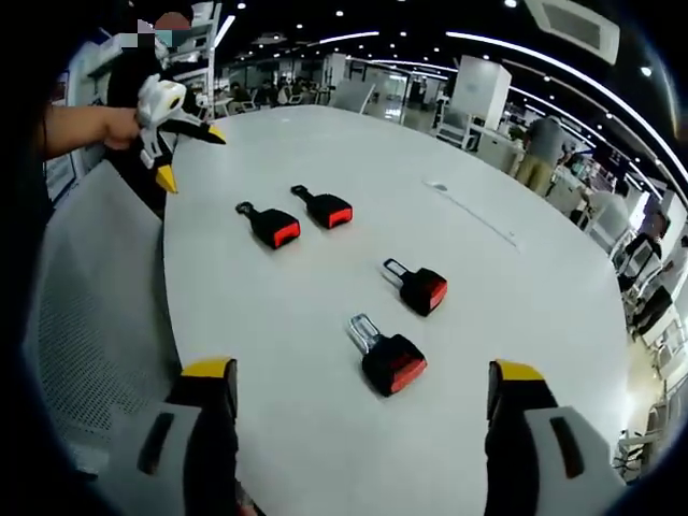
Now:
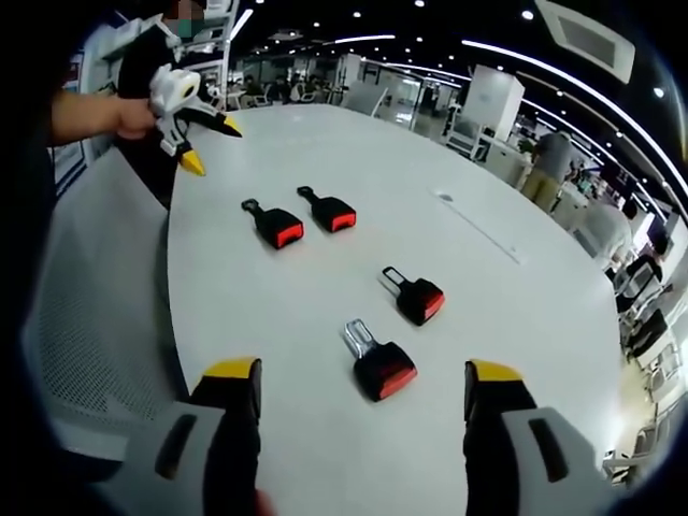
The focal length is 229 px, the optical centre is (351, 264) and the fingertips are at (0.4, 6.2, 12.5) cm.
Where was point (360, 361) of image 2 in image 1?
[368, 356]
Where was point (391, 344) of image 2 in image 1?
[398, 336]
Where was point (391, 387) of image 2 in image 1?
[402, 381]
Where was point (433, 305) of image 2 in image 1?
[438, 294]
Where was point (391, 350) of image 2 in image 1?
[399, 343]
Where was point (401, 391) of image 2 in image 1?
[412, 384]
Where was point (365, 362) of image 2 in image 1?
[372, 357]
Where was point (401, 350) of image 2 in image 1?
[409, 342]
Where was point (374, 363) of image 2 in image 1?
[382, 358]
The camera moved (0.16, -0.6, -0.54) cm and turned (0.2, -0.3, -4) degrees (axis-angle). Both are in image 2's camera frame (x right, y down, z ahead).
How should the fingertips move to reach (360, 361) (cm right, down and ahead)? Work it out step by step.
Same point in image 1: (368, 356)
Lens distortion: small
Without the rotation = (368, 356) rotated by (-0.2, 0.3, 4) degrees = (363, 358)
Disparity in x = 363 − 360 = 3 px, too small to triangulate
Depth by eye ≈ 20.4 cm
Right of the camera ≈ 0.8 cm
Down from the camera ≈ 9.3 cm
From the fingertips = (right, down, depth) − fingertips = (0.8, 9.3, 20.4) − (0.4, 6.2, 12.5) = (0.4, 3.1, 7.9) cm
Between the fingers? no
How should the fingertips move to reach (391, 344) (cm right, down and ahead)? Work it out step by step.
Same point in image 1: (398, 336)
Lens distortion: small
Without the rotation = (398, 336) rotated by (-0.2, 0.3, 4) degrees = (394, 340)
Disparity in y = 340 − 344 = -4 px, too small to triangulate
Depth by eye ≈ 21.6 cm
Right of the camera ≈ 4.0 cm
Down from the camera ≈ 8.0 cm
From the fingertips = (right, down, depth) − fingertips = (4.0, 8.0, 21.6) − (0.4, 6.2, 12.5) = (3.6, 1.8, 9.1) cm
Between the fingers? no
